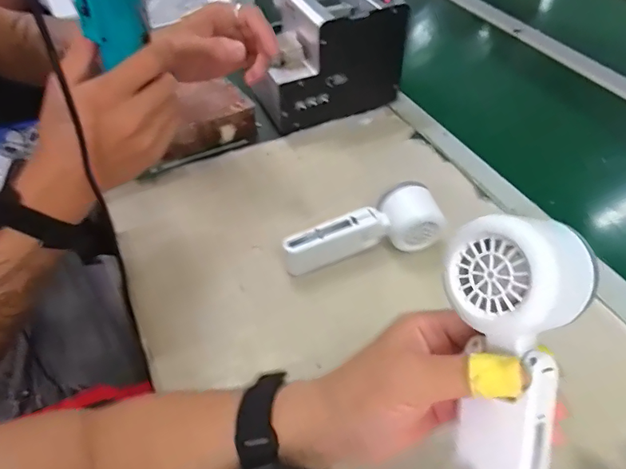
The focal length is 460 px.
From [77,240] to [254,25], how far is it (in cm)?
41.6

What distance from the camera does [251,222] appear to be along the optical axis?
517mm

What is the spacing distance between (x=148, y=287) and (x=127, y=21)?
241mm

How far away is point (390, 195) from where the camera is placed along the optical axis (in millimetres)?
477

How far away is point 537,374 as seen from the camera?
0.22m

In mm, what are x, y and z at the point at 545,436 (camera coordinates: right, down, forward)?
(112, 97, 224)

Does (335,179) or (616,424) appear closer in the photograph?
(616,424)

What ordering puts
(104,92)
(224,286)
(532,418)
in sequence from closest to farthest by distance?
(532,418)
(104,92)
(224,286)

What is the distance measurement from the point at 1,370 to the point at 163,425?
0.36 metres

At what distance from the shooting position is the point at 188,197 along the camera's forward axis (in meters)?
0.54

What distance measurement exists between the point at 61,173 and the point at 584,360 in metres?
0.45

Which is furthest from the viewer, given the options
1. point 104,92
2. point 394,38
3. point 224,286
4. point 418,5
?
point 418,5

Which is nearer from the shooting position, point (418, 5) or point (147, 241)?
point (147, 241)

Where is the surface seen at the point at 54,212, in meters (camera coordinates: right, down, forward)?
(-0.219, -0.019, 0.386)

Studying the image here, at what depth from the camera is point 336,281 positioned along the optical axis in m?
0.46

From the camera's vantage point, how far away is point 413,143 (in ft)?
1.97

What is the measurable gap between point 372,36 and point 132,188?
1.127 ft

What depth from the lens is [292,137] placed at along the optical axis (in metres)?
0.61

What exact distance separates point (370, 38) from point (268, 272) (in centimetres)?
31.6

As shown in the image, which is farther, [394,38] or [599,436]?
[394,38]

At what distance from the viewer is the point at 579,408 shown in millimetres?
362

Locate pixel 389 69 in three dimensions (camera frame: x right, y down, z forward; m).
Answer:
(0.101, -0.218, 0.604)

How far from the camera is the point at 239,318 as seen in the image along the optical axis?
16.94 inches
